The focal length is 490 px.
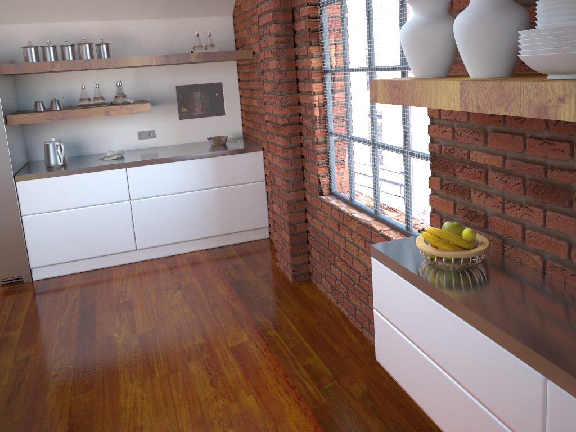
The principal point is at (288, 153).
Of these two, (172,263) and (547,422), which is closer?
(547,422)

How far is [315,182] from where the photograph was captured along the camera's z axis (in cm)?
328

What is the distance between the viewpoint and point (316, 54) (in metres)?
3.11

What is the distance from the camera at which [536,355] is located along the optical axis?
1.12 metres

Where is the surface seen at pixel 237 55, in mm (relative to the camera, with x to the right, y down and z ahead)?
(-434, -844, 4271)

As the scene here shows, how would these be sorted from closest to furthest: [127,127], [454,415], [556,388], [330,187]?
1. [556,388]
2. [454,415]
3. [330,187]
4. [127,127]

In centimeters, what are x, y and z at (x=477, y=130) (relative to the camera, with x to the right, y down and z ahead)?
(66, -8, 173)

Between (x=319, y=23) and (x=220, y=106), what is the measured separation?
6.88 feet

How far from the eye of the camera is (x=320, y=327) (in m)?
2.95

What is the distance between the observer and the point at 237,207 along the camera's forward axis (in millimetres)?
4408

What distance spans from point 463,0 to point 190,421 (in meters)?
2.10

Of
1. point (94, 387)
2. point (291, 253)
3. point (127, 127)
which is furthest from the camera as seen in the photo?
point (127, 127)

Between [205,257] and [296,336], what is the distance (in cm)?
154

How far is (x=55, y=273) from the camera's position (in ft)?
13.1

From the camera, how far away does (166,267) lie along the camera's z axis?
4.04 metres

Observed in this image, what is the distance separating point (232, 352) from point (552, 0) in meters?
2.40

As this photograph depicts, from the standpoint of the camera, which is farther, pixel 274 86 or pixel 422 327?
pixel 274 86

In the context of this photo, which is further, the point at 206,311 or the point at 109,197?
the point at 109,197

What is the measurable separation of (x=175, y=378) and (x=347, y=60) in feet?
6.40

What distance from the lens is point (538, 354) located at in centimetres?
112

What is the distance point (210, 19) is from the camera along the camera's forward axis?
4.80m

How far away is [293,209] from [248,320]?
82 centimetres

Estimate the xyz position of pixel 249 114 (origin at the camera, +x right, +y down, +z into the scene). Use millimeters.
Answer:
(-368, -375, 4729)
